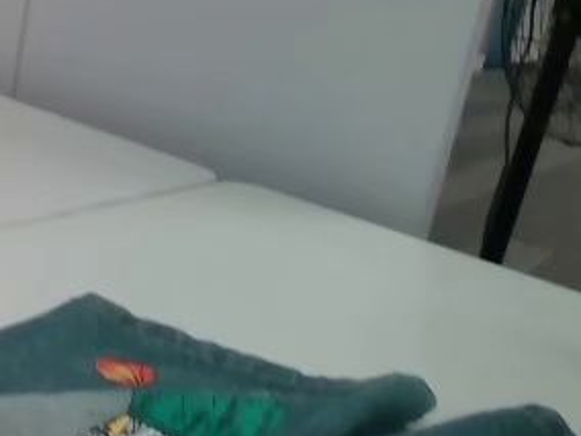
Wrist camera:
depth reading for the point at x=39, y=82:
1.115 m.
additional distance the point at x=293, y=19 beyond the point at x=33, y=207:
0.232 m.
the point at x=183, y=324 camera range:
0.650 m.
